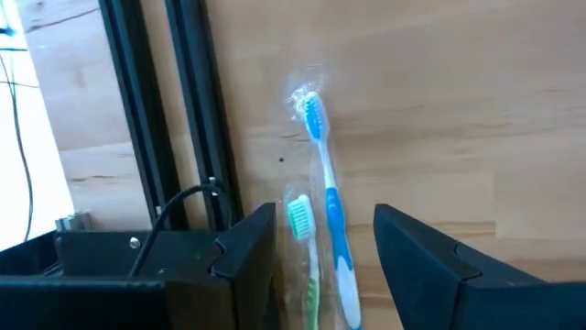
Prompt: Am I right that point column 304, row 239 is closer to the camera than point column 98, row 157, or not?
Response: yep

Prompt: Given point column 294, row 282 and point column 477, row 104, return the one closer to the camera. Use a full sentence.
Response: Of point column 294, row 282 and point column 477, row 104, the camera is closer to point column 477, row 104.

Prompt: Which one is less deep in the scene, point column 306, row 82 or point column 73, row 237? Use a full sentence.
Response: For point column 306, row 82 versus point column 73, row 237, closer to the camera is point column 306, row 82.

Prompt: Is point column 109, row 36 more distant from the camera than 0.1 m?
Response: yep

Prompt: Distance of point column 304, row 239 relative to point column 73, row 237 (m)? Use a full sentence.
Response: Measured in 3D, the distance from point column 73, row 237 to point column 304, row 239 is 0.214 m.

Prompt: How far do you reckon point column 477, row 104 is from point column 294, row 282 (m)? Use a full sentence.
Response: The distance of point column 477, row 104 from point column 294, row 282 is about 0.179 m.

